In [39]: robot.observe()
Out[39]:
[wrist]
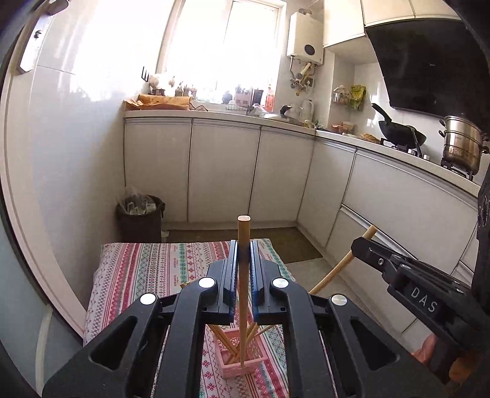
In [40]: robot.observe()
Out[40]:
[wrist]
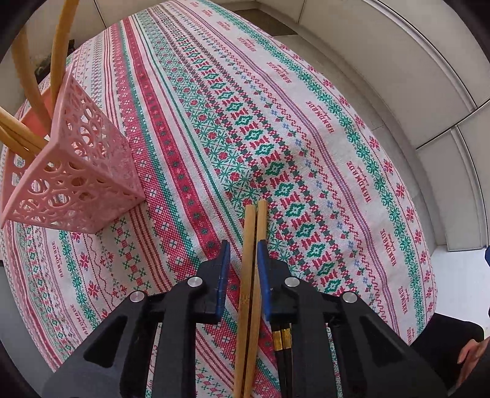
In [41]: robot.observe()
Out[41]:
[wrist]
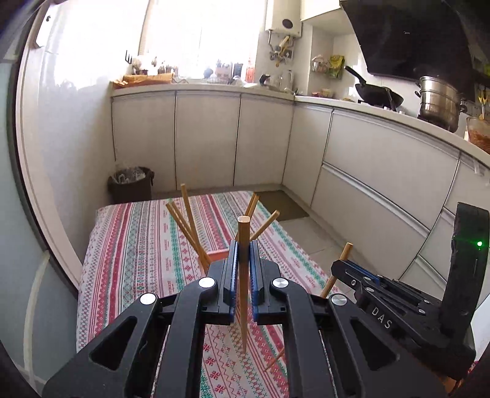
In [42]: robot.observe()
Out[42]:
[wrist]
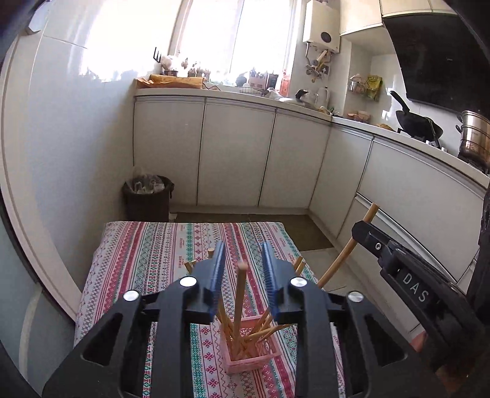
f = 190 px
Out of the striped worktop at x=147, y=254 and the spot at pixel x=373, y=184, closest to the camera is the striped worktop at x=147, y=254.
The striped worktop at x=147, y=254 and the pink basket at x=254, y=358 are 38.5 cm apart.
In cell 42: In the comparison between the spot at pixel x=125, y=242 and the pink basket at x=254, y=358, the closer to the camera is the pink basket at x=254, y=358.
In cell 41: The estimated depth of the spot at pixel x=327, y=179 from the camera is 103.4 cm.
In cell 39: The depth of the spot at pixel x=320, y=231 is 117.8 cm.
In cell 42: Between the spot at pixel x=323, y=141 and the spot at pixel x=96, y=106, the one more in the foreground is the spot at pixel x=96, y=106.
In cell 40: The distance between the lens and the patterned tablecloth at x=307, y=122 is 15.8 cm.
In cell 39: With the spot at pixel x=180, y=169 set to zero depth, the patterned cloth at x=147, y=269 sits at -57.9 cm.
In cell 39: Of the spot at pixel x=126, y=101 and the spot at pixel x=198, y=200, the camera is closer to the spot at pixel x=126, y=101.
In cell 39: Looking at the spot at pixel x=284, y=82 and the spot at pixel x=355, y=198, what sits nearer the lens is the spot at pixel x=355, y=198.
